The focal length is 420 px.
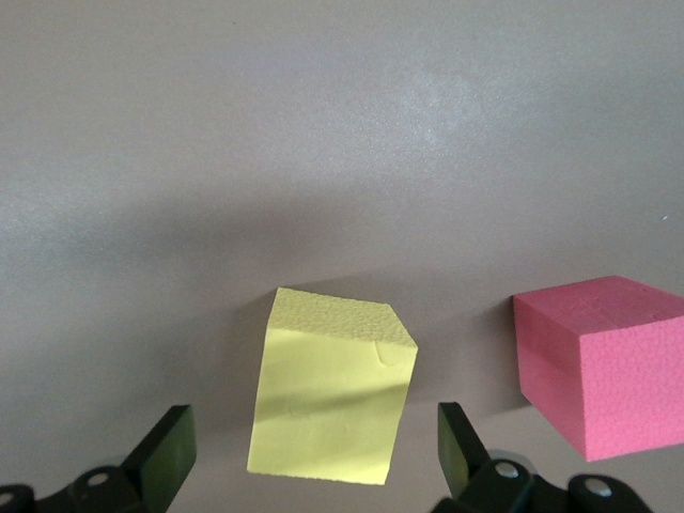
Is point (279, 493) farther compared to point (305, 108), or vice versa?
point (279, 493)

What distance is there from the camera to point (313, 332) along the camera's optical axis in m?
0.160

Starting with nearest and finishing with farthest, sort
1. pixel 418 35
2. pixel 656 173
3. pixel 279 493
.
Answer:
1. pixel 418 35
2. pixel 656 173
3. pixel 279 493

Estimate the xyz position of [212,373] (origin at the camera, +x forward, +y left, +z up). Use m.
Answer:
(0.219, 0.070, -0.061)

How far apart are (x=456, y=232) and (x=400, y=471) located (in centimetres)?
14.1

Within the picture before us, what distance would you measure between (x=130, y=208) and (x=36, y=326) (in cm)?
7.9

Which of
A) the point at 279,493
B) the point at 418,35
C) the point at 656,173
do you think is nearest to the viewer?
the point at 418,35

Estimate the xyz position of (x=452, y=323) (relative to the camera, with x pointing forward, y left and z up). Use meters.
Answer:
(0.222, -0.058, -0.035)

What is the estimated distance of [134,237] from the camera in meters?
0.203

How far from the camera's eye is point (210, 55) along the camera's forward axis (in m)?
0.189

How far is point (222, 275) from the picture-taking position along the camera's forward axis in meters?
0.209

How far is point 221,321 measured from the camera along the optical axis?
0.700 feet

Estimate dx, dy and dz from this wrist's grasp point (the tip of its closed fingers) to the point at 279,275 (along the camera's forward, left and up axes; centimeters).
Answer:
(4.7, 2.2, 5.1)

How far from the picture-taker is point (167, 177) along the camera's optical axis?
7.80 inches

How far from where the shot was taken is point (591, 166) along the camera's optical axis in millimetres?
210

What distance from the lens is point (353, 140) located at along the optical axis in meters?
0.200

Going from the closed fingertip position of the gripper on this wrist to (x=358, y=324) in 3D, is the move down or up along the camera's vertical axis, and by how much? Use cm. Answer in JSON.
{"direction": "up", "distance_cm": 3.1}

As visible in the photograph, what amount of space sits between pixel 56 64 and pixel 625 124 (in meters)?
0.274

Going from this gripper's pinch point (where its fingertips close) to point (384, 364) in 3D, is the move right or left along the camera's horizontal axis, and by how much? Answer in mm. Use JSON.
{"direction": "right", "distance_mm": 26}

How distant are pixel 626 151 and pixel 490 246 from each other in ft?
0.276

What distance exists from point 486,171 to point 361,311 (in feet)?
0.308

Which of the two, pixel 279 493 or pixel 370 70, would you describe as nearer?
pixel 370 70

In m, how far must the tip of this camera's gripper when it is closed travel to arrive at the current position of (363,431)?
0.021

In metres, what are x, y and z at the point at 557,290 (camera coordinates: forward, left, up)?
(0.219, -0.113, -0.017)

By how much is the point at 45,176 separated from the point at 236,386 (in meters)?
0.139

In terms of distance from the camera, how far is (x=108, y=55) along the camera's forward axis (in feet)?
0.610
